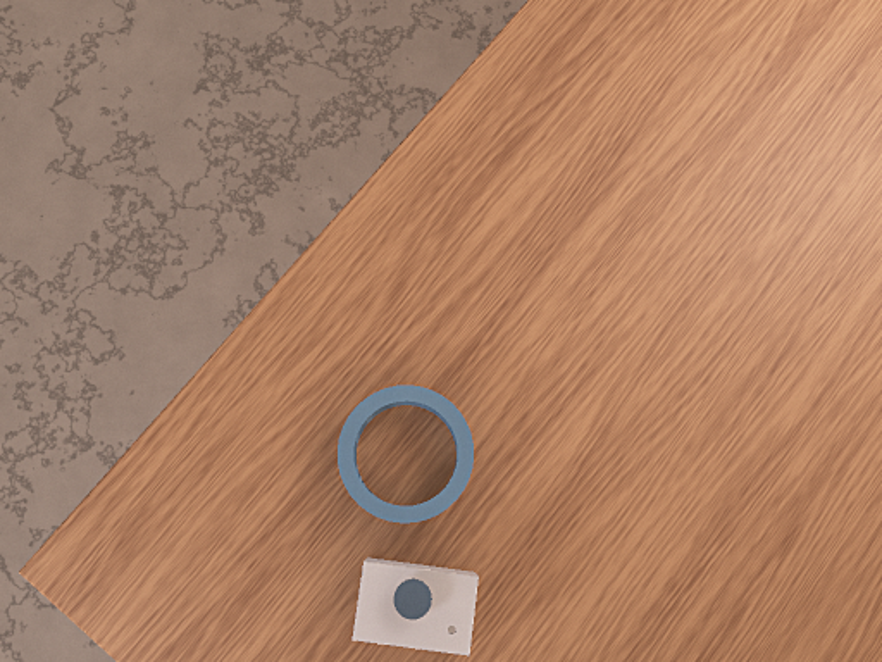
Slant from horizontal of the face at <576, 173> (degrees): 0
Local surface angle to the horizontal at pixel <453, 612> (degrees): 0
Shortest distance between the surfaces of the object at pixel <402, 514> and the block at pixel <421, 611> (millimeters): 28
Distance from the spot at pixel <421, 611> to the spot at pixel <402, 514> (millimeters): 70
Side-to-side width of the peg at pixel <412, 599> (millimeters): 26
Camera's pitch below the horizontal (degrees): 78
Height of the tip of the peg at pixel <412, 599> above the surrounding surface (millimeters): 7
